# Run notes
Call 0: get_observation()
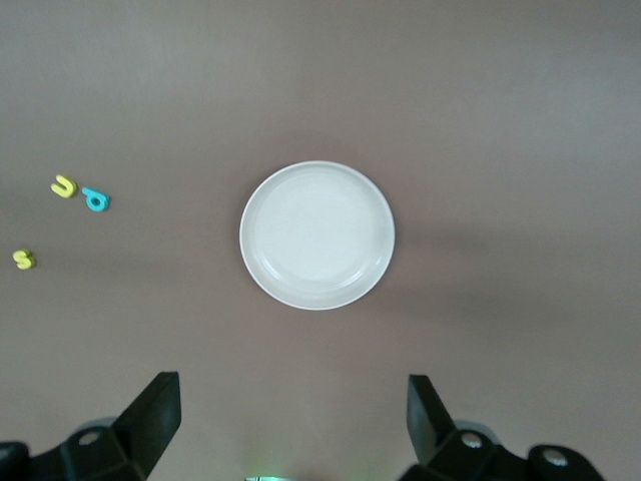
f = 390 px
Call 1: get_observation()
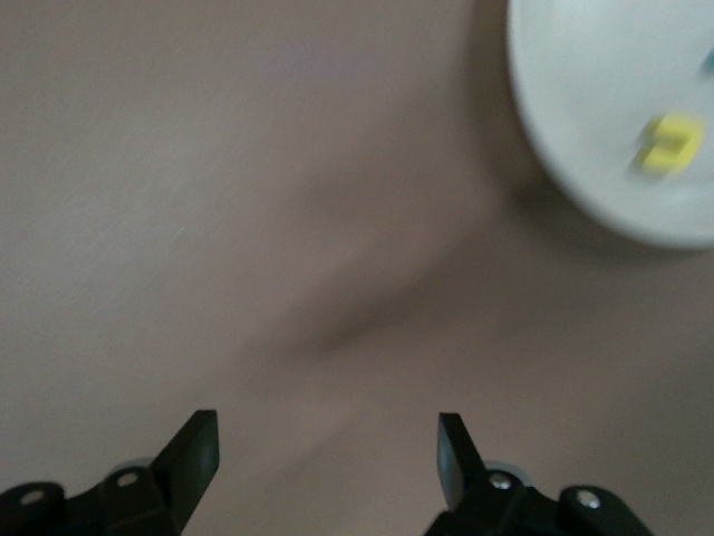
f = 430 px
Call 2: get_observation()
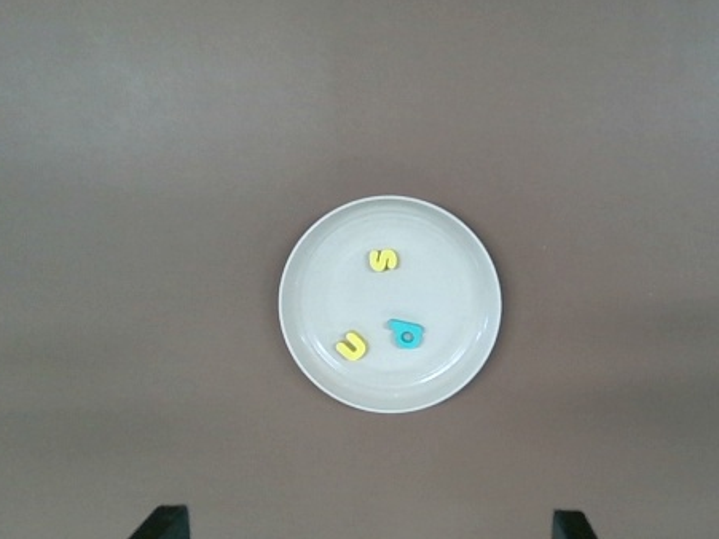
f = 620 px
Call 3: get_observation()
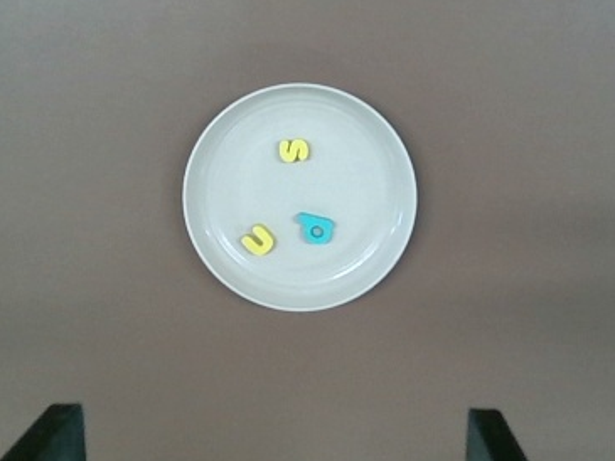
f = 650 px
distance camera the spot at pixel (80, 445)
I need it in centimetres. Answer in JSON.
{"answer_cm": 15.7}

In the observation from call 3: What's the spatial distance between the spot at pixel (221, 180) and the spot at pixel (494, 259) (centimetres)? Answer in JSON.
{"answer_cm": 25.2}

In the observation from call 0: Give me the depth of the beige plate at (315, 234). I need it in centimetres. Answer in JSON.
{"answer_cm": 51.4}

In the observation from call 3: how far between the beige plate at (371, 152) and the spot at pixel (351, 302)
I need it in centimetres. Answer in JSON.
{"answer_cm": 13.9}

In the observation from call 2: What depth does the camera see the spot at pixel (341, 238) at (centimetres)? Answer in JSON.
{"answer_cm": 55.9}

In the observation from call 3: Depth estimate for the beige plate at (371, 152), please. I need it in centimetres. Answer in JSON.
{"answer_cm": 55.3}

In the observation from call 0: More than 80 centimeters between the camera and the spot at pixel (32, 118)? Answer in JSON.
{"answer": false}

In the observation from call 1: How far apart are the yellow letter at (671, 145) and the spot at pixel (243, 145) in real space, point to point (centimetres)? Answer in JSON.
{"answer_cm": 20.3}

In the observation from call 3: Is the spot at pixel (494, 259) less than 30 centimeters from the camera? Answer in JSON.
{"answer": false}

